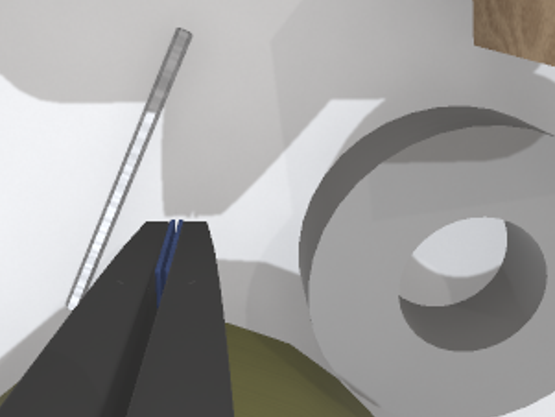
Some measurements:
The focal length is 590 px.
Tell me which of the spot at pixel 100,4 and the spot at pixel 461,222 sits nearer to the lens.
a. the spot at pixel 461,222
b. the spot at pixel 100,4
=> b.
In terms of distance from the camera, does the spot at pixel 82,17 exceed the spot at pixel 419,281?
a. Yes
b. No
=> b.
how far away is the spot at pixel 419,281 from the spot at pixel 21,198
a. 65.3 centimeters
b. 34.5 centimeters
c. 18.3 centimeters
d. 9.7 centimeters
=> d.
Where along the depth axis is the spot at pixel 21,198, counting from the camera?
a. 4.4 centimeters
b. 13.2 centimeters
c. 2.5 centimeters
d. 7.6 centimeters
=> b.
What depth does the camera see the spot at pixel 15,102 at?
a. 17.7 centimeters
b. 12.4 centimeters
=> b.
i need the depth for the spot at pixel 50,250
a. 13.8 centimeters
b. 7.3 centimeters
=> a.
What is the direct line distance between the spot at pixel 100,4 and the spot at pixel 50,250?
a. 3.3 centimeters
b. 5.8 centimeters
c. 17.3 centimeters
d. 10.0 centimeters
=> b.
